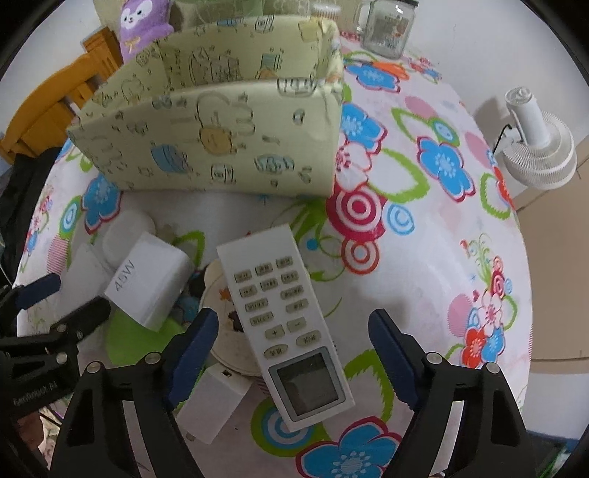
> Would pushing the white remote control toward the white charger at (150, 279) send it rightward in this image?
No.
> Which edge of the photo, right or left, is the white charger nearer to?
Left.
